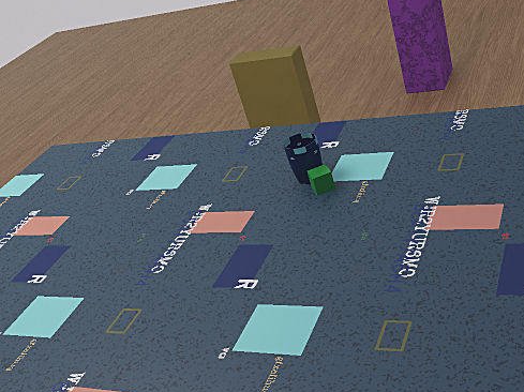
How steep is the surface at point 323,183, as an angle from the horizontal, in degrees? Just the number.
90
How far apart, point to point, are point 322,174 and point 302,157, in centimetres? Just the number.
4
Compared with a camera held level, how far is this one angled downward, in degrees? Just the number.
28
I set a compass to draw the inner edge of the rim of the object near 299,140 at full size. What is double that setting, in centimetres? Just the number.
5
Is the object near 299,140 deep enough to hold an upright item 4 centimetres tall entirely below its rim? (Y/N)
Y
